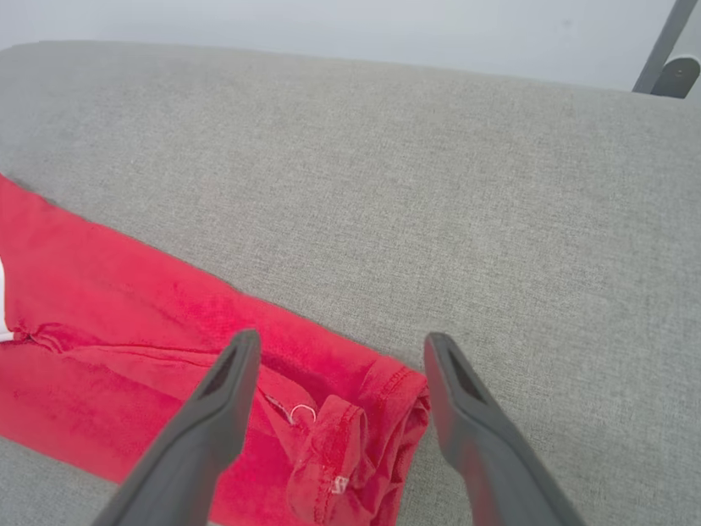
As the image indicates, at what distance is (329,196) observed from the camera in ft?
1.014

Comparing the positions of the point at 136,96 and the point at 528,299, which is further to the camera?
the point at 136,96

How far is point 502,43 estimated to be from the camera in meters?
0.560

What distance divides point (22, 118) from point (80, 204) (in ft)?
0.597

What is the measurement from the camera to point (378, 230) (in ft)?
0.943

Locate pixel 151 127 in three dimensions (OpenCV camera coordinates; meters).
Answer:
(-0.179, -0.122, 0.382)

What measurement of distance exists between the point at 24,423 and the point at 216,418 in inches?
9.92

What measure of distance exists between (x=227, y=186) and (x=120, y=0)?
0.597 m

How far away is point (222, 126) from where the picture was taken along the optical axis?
372 mm

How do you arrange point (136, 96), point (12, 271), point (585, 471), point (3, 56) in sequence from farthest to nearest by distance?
point (3, 56) → point (136, 96) → point (12, 271) → point (585, 471)

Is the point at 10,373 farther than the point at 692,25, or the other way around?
the point at 692,25

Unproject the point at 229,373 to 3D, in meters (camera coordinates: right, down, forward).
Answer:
(-0.026, 0.024, 0.088)

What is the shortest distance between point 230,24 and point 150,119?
14.20 inches

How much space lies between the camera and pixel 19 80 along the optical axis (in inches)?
19.28

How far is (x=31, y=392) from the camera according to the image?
0.247 metres

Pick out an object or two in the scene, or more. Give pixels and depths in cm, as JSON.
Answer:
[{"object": "small label", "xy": [340, 484], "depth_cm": 15.3}]

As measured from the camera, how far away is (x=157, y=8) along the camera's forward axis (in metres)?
0.688

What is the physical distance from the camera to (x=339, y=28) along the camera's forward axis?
0.616 m
